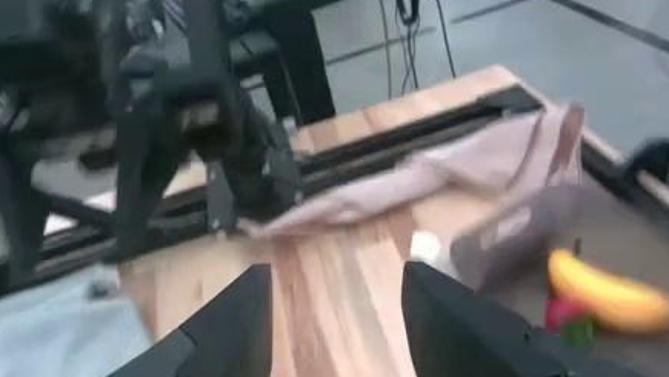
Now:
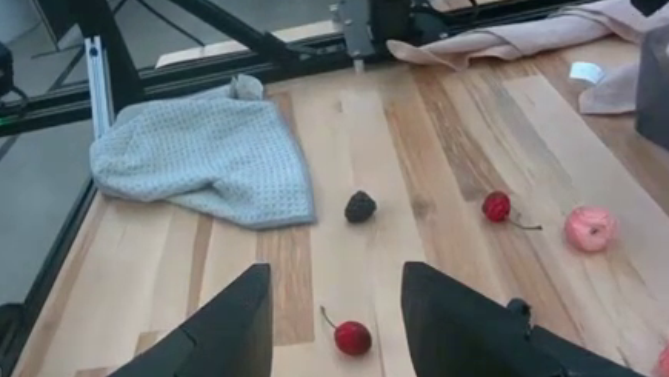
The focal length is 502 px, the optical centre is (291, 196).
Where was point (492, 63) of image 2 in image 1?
[346, 226]
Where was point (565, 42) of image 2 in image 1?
[410, 197]
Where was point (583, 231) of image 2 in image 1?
out of view
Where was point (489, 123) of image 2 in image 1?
[338, 313]
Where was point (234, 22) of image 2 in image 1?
[87, 210]
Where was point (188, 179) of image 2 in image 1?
out of view
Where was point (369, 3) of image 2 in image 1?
[222, 173]
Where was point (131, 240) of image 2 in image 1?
out of view
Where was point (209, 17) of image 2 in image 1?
[59, 210]
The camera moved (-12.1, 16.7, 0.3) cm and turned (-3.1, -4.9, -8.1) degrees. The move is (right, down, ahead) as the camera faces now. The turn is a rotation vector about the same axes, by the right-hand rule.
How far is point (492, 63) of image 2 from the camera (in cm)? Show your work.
In image 1: (346, 226)
Lens distortion: small
Without the rotation = (346, 226) rotated by (3.1, 4.9, 8.1) degrees = (387, 210)
Parallax in y = 210 − 63 = 147 px
Pixels from centre = 210 − 196 = 14 px
Depth = (focal length × move down − pixels from centre × move ahead) ÷ parallax = (502 × 16.7 − 14 × 0.3) ÷ 147 = (8383.4 − 4.2) ÷ 147 = 8379.2 ÷ 147 = 57.0 cm
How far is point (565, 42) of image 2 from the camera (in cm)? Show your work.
In image 1: (410, 197)
Lens distortion: small
Without the rotation = (410, 197) rotated by (3.1, 4.9, 8.1) degrees = (457, 190)
Parallax in y = 190 − 42 = 148 px
Pixels from centre = 190 − 196 = -6 px
Depth = (focal length × move down − pixels from centre × move ahead) ÷ parallax = (502 × 16.7 − (-6) × 0.3) ÷ 148 = (8383.4 − (-1.8)) ÷ 148 = 8385.2 ÷ 148 = 56.7 cm
